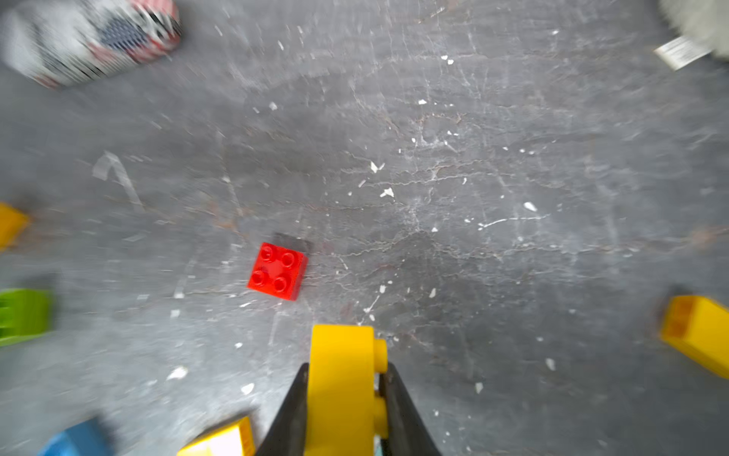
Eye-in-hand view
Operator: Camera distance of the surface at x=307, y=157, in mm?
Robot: 221 mm.
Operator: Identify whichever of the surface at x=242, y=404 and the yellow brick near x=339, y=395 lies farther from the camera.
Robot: The surface at x=242, y=404.
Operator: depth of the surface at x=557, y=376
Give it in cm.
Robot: 16.9 cm.
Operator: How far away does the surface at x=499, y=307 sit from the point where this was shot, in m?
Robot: 0.182 m.
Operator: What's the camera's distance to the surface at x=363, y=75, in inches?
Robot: 9.6 in.
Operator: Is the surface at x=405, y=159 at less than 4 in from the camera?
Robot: No.
